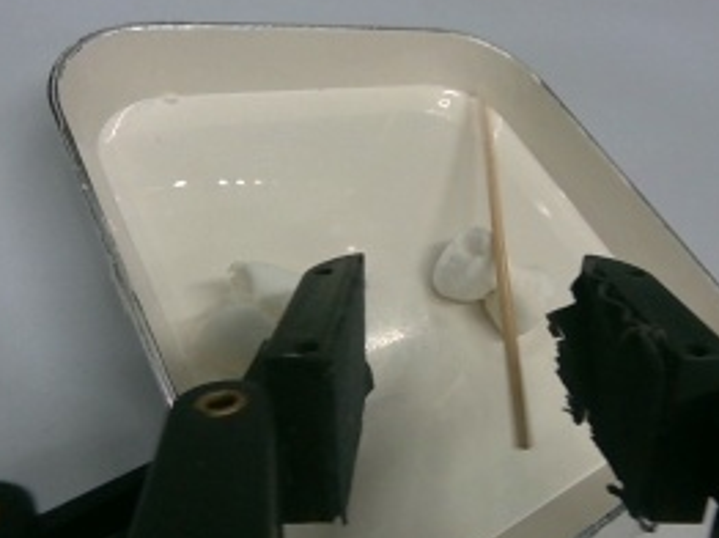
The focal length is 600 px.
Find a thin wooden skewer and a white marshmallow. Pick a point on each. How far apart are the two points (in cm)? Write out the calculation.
Thin wooden skewer: pixel (484, 111), depth ≈ 21.1 cm
White marshmallow: pixel (462, 267), depth ≈ 14.8 cm
Difference in the image plane ≈ 5.9 cm
Depth difference = 21.1 - 14.8 = 6.3 cm
Distance = √(difference in the image plane² + depth difference²) = √(5.9² + 6.3²) = 8.6 cm
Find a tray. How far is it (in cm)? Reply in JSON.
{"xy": [278, 141], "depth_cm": 16.5}
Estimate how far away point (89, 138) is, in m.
0.14
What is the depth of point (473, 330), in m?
0.15
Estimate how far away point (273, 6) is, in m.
0.21
